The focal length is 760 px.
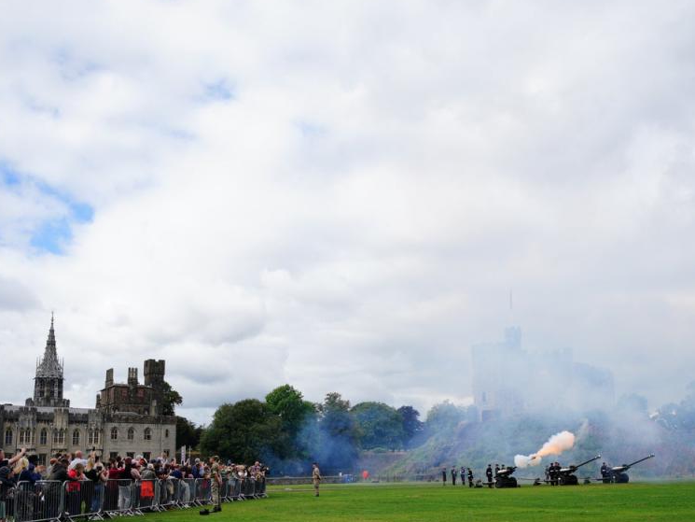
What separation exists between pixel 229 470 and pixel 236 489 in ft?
7.58

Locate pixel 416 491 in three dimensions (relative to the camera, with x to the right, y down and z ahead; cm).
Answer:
(421, 1403, 4581)

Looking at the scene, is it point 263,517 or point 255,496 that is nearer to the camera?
point 263,517

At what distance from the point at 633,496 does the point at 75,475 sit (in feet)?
72.9

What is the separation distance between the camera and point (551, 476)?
1998 inches

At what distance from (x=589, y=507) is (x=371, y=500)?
40.5 ft

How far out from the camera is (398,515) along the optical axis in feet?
77.6

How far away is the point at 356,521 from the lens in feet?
70.9

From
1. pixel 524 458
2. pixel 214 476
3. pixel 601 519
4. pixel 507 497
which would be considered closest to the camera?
pixel 601 519

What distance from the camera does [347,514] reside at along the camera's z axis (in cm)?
2507

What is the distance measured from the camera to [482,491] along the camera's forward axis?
43755mm

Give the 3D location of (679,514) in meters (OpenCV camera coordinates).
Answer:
(9.33, 7.14, 20.85)

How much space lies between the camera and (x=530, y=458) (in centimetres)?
6941

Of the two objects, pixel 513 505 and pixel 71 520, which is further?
pixel 513 505

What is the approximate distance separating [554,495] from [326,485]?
144ft

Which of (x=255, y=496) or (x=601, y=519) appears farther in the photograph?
(x=255, y=496)

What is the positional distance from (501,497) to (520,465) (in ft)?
114

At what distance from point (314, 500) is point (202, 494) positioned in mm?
5385

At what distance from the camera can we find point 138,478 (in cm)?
2733

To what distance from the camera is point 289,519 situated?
22994mm

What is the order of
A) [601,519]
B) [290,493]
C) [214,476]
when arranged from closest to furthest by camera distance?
1. [601,519]
2. [214,476]
3. [290,493]

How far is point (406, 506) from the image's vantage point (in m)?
28.8

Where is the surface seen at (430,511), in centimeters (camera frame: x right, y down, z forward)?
(285, 858, 2580)
